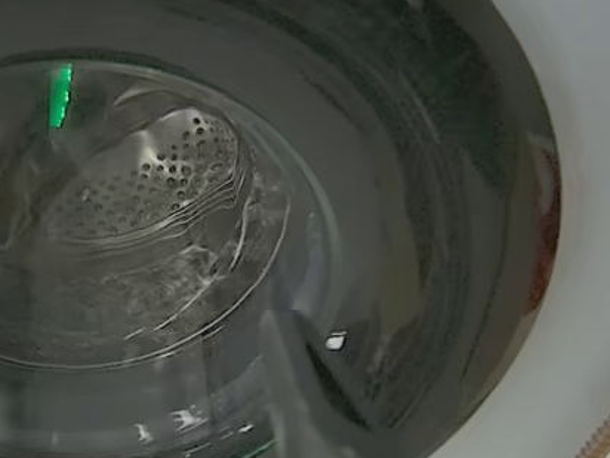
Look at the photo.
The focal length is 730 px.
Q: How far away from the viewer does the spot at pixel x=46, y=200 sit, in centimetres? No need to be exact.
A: 41 centimetres
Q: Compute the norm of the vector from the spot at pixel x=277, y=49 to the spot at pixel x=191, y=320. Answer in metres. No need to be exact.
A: 0.22 metres
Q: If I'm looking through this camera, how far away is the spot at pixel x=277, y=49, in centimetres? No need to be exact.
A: 33 centimetres
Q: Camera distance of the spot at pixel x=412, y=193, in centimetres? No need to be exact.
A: 39 centimetres
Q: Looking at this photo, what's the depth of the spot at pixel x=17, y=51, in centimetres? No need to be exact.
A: 30 centimetres
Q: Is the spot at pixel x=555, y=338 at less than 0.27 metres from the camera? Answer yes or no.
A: no
